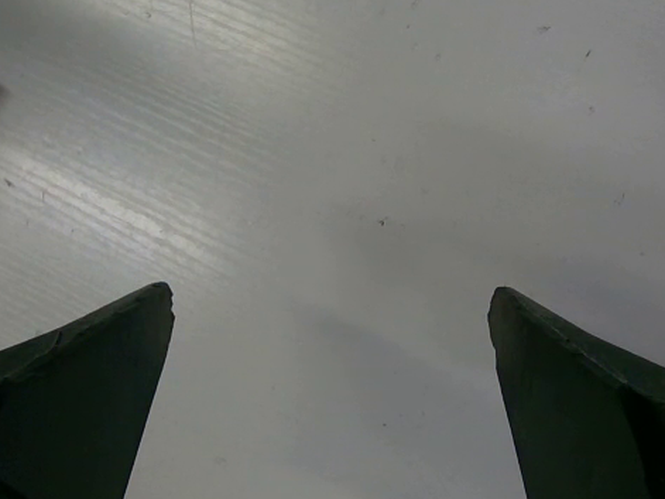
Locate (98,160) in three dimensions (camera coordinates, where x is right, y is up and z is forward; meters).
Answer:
(-0.100, 0.038, 0.238)

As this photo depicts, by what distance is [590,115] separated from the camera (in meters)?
0.215

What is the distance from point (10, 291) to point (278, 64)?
156 mm

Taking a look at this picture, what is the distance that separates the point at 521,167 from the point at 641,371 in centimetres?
14.5

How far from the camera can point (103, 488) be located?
0.113 m

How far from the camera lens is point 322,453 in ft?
0.814

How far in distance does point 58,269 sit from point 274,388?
10.8 centimetres

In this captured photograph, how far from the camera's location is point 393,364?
0.239 m

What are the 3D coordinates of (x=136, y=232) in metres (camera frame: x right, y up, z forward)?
(-0.084, 0.007, 0.241)

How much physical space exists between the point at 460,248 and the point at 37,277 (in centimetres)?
18.5

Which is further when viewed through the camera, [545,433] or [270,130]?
[270,130]

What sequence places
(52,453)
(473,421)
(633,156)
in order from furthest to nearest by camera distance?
(473,421) → (633,156) → (52,453)

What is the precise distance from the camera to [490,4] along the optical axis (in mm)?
213

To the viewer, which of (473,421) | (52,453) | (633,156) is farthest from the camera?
(473,421)

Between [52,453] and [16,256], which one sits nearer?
[52,453]

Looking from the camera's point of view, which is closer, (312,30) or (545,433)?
(545,433)

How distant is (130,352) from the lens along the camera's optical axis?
0.125 meters

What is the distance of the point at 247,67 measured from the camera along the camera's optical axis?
22.6 centimetres

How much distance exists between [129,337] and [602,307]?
7.34 inches

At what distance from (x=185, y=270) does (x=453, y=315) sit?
4.56 inches

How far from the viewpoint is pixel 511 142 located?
0.220 meters

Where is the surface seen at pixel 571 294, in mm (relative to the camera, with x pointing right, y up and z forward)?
(98, -19, 227)

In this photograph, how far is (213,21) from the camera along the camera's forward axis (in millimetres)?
224
